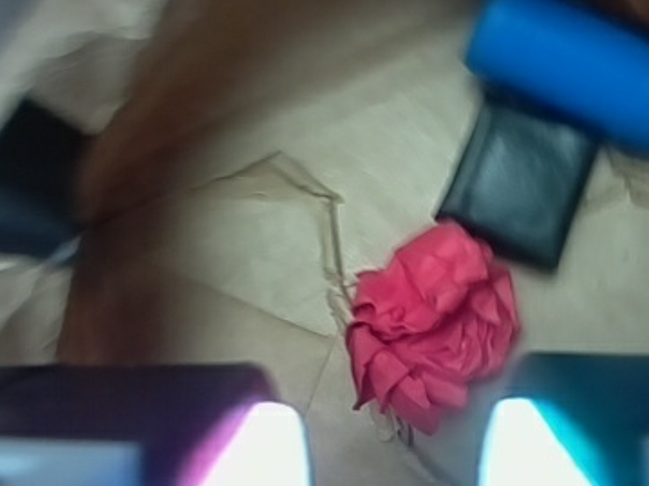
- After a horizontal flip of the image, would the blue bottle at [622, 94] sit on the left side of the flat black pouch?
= yes
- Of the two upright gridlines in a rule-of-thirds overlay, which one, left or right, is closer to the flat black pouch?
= right
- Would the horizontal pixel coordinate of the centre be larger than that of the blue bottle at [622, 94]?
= no
